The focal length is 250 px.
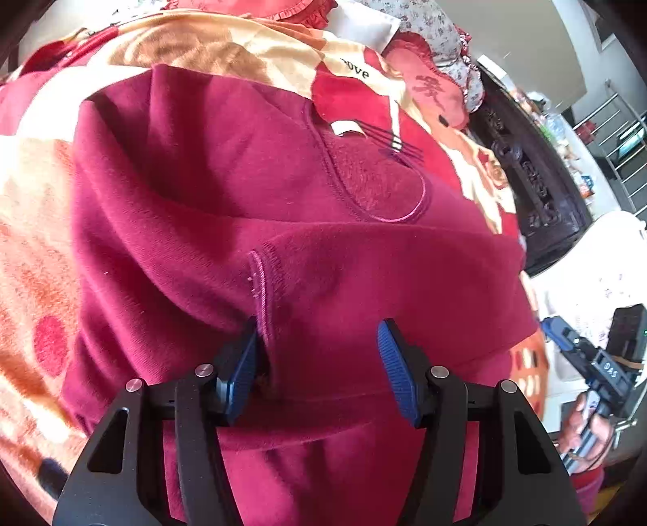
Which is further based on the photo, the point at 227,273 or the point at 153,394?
the point at 227,273

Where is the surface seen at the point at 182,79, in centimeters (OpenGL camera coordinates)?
(-7.6, 10.2, -9.3)

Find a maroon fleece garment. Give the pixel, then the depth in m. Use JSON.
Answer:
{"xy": [250, 194], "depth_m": 0.123}

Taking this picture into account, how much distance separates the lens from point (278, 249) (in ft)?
0.335

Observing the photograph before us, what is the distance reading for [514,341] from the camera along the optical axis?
0.618 feet

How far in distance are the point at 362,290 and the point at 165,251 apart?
0.302ft

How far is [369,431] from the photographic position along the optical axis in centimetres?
11.9

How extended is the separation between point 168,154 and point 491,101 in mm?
1371

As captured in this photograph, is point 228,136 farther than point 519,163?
No

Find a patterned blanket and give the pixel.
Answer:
[36,227]

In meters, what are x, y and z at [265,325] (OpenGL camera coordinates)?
(-0.022, -0.025, -0.099)

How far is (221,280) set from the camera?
96 millimetres

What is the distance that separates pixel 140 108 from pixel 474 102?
45.74 inches

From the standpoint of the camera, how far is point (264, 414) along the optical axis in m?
0.095

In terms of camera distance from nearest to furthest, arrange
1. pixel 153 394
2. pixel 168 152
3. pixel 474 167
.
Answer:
1. pixel 153 394
2. pixel 168 152
3. pixel 474 167

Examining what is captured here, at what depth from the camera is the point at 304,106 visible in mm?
150

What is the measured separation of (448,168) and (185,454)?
42.7 cm

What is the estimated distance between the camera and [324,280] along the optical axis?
0.112 metres

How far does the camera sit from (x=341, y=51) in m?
0.291
